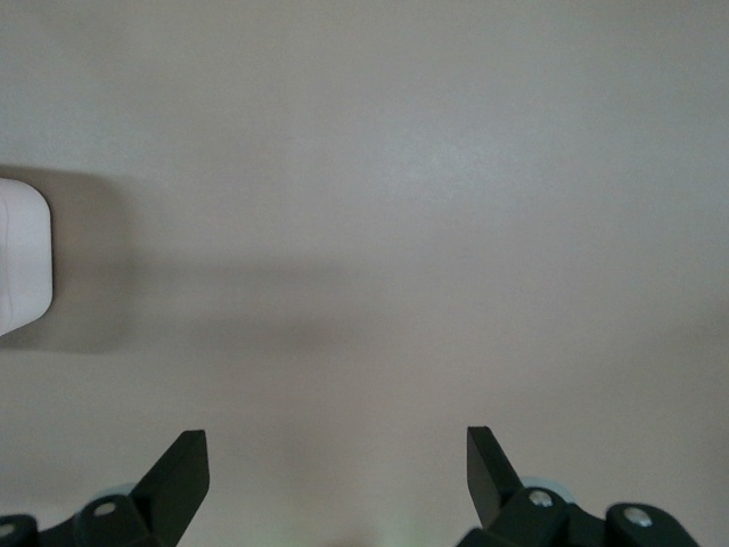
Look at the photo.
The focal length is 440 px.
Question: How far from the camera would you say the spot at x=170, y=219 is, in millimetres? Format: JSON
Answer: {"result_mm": 604}

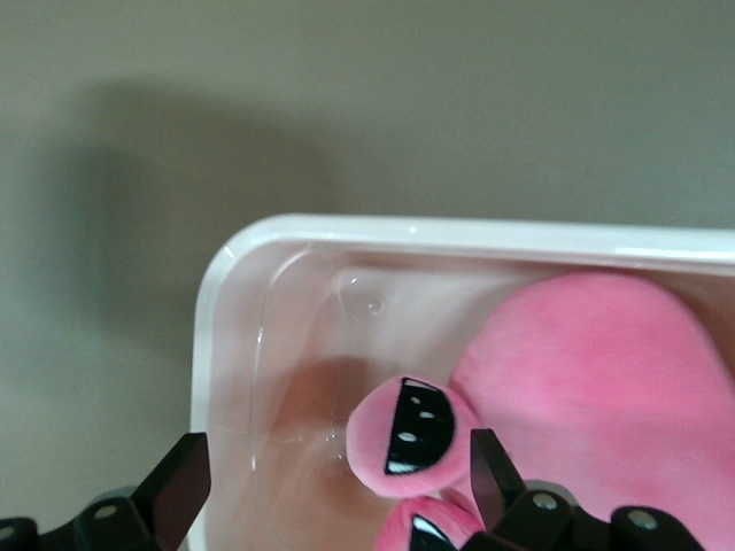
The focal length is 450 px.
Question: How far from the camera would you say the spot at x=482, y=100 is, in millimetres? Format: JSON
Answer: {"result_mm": 331}

